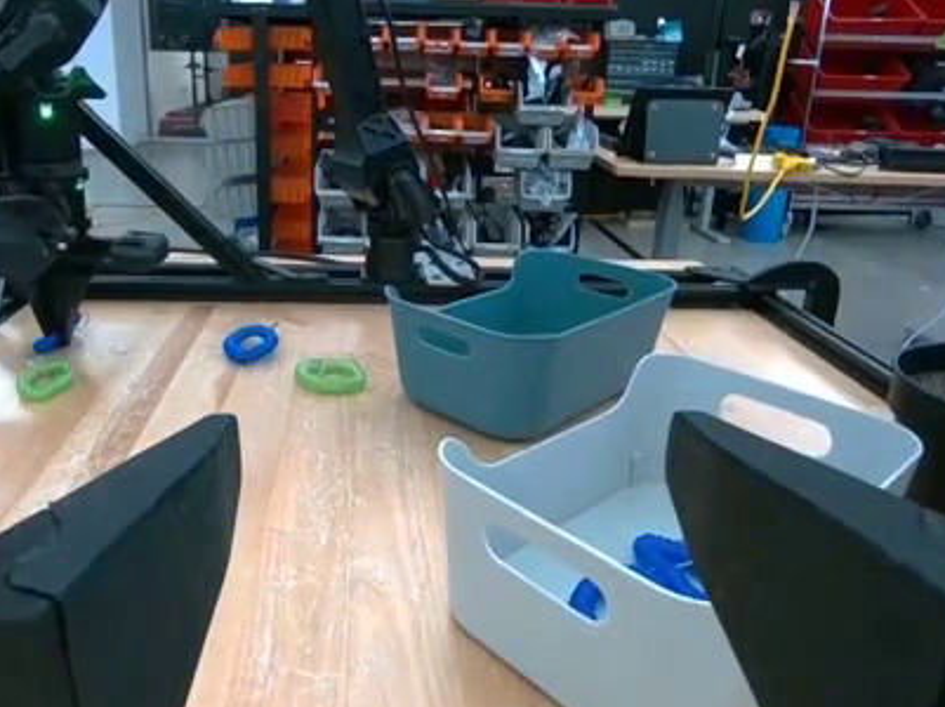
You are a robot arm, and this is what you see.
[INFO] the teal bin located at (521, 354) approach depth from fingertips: 0.327 m.
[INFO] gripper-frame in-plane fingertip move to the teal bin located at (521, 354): Right 0.078 m and down 0.131 m.
